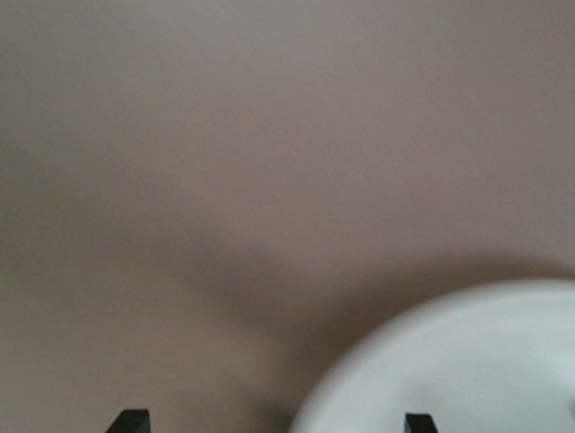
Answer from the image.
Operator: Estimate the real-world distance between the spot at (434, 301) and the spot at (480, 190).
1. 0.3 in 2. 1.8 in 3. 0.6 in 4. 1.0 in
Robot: 2
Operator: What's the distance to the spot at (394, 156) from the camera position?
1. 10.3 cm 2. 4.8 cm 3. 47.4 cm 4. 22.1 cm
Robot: 4
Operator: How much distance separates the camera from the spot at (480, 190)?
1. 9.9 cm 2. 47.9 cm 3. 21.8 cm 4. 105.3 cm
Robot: 3
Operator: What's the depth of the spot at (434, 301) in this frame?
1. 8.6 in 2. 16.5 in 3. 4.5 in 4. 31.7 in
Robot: 1
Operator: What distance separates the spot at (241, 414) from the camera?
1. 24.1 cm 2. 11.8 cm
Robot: 1
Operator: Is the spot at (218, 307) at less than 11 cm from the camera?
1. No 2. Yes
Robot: 1
